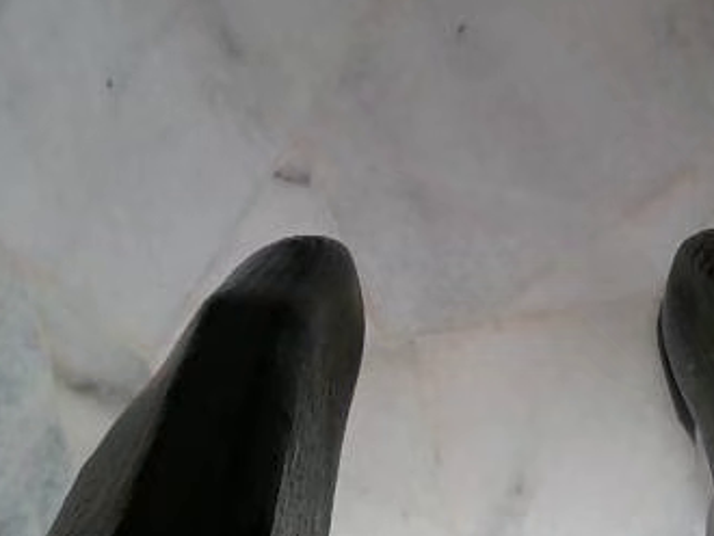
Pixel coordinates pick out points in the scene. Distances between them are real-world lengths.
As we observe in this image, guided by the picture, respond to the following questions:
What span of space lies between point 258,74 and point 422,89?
0.150m

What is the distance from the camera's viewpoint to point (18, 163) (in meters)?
0.851

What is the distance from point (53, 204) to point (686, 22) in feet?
1.898

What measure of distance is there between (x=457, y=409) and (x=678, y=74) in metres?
0.313

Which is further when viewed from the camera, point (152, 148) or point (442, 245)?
point (152, 148)

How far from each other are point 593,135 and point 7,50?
1.848 ft

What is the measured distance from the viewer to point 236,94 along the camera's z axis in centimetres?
77.1

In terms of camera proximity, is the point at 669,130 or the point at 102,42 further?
the point at 102,42

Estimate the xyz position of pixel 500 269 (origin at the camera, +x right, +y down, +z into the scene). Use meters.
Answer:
(0.113, 0.001, 0.688)

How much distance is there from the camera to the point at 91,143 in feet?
2.702

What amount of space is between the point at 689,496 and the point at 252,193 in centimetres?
42.6

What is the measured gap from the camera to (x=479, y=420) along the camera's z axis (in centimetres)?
69.3

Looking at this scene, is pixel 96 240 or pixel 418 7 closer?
pixel 418 7

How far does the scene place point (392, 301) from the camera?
2.352 ft

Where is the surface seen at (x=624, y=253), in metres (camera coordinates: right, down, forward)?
(0.204, -0.010, 0.656)

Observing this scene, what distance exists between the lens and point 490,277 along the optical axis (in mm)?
690

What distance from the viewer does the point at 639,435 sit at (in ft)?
2.138

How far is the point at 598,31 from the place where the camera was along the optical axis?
2.180 ft

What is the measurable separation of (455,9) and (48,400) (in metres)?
0.500

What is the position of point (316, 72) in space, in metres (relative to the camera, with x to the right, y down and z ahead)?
(-0.034, -0.166, 0.744)

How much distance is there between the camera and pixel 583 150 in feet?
2.190
